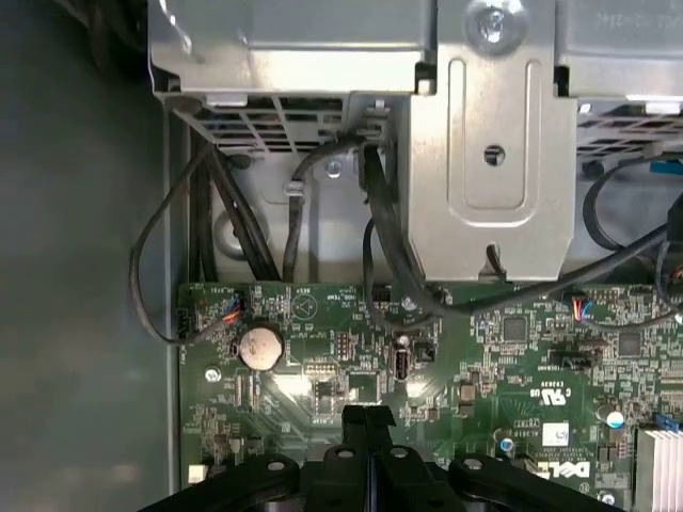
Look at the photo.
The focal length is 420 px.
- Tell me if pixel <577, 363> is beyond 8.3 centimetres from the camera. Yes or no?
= Yes
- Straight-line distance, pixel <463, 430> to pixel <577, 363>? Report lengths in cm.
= 6.4
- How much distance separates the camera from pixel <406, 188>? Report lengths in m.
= 0.124
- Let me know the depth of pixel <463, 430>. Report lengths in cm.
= 20.9
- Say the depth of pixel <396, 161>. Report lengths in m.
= 0.136
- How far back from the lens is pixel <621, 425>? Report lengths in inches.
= 8.3
